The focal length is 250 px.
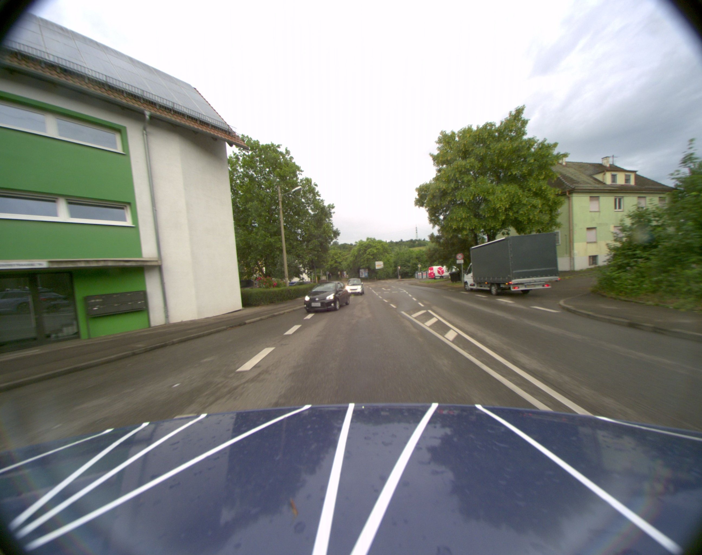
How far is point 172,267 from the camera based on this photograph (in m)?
10.5

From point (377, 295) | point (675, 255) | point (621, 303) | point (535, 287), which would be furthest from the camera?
point (377, 295)

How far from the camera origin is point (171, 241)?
10456 millimetres

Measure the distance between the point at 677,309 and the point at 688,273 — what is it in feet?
3.93

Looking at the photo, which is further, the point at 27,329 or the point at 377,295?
the point at 377,295

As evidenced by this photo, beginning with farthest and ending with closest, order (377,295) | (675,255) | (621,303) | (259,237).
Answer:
(259,237)
(377,295)
(621,303)
(675,255)

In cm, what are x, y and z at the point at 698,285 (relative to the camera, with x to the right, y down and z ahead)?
(950, 13, 676)

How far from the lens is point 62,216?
8.27m

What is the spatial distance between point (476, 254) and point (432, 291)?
5.95 m

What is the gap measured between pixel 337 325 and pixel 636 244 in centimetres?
1264

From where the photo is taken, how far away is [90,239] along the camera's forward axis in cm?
860

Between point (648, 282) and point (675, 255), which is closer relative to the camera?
point (675, 255)

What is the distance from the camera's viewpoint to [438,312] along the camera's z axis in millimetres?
10746

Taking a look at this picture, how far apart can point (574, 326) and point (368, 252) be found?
55.3 m

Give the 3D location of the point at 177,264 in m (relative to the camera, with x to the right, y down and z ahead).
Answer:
(-7.53, -0.66, 10.60)

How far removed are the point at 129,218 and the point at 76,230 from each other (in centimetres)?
155

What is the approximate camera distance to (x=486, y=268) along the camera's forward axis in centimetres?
1547

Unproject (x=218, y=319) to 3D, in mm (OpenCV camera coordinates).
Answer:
(-6347, 1859, 11730)

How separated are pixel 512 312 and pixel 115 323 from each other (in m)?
15.1

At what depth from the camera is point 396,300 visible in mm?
16345

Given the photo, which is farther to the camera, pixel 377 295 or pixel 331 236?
pixel 331 236

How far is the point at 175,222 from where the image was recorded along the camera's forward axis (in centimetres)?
1058

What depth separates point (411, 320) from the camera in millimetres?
9184
